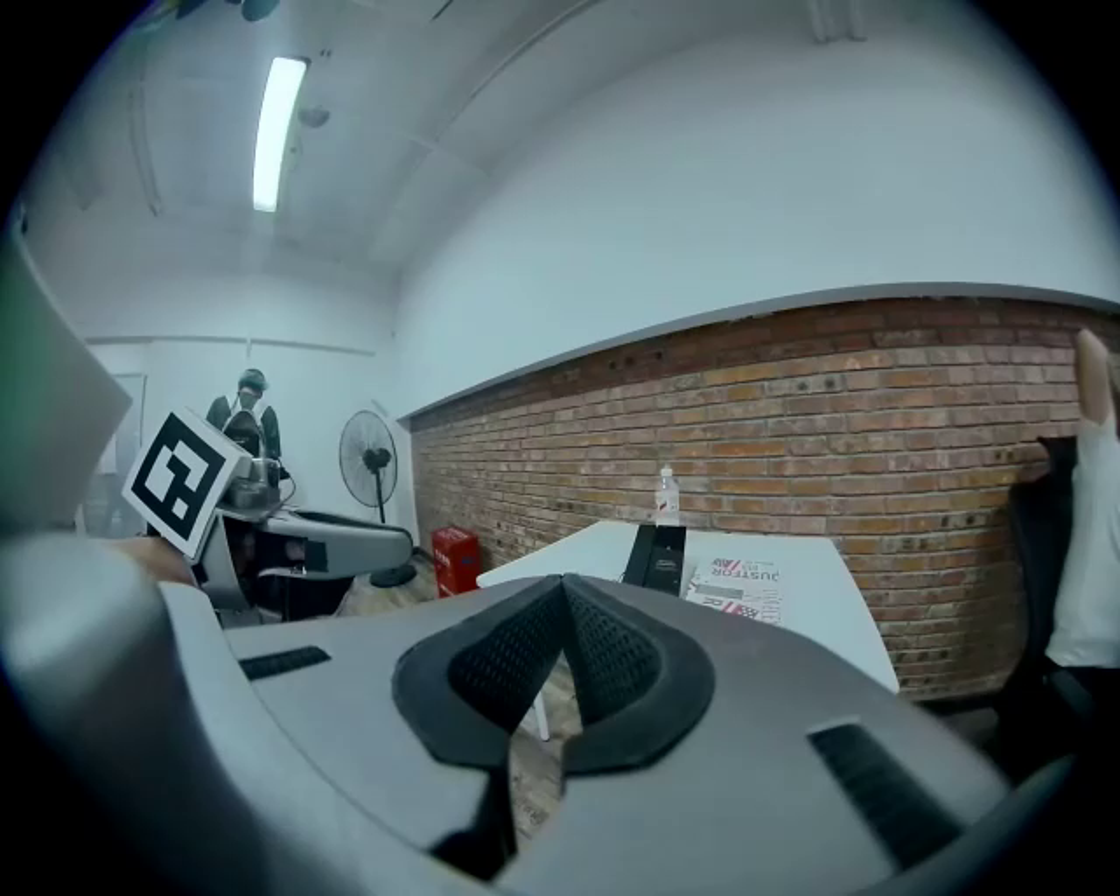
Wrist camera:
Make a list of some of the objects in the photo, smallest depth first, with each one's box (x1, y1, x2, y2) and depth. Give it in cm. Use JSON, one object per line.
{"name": "black box", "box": [623, 525, 686, 597], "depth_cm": 54.0}
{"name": "clear plastic bottle", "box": [654, 466, 681, 525], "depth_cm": 73.2}
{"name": "black standing fan", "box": [340, 410, 416, 588], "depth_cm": 192.3}

